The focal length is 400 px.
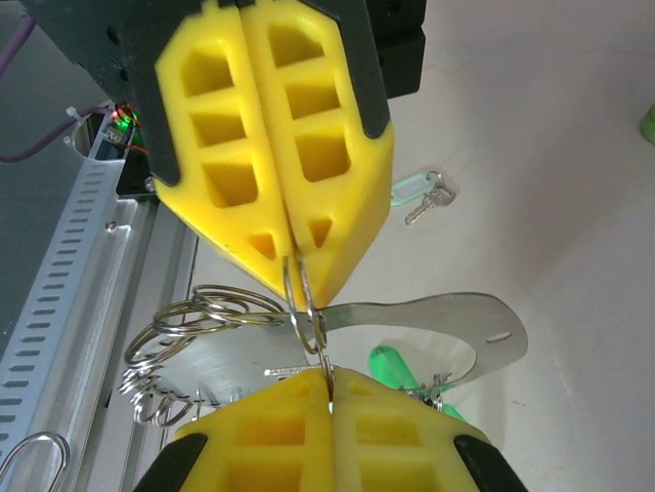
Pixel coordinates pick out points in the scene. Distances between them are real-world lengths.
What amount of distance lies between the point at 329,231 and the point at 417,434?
0.041 metres

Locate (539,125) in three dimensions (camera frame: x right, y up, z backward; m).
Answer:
(0.205, 0.115, -0.382)

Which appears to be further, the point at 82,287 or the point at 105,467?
the point at 82,287

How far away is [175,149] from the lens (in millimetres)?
82

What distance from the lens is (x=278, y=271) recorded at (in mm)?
83

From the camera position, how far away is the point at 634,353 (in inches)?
10.40

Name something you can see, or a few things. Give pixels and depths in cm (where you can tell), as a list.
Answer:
- thin split ring (307, 323)
- table (573, 205): 33.1 cm
- keyring (415, 189)

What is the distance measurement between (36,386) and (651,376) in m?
0.412

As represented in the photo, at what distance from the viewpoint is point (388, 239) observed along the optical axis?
32.5 cm

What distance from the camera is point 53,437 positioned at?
25.5cm

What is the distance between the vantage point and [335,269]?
3.31 inches

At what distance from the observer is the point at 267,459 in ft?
0.193

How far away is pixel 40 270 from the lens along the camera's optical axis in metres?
0.330

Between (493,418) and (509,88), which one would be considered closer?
(493,418)

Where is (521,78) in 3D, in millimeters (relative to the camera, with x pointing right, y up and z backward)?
(207, 177, -421)

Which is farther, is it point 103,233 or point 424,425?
point 103,233

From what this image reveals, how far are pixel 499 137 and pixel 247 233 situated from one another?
360 mm

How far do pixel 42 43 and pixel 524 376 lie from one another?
2.150ft
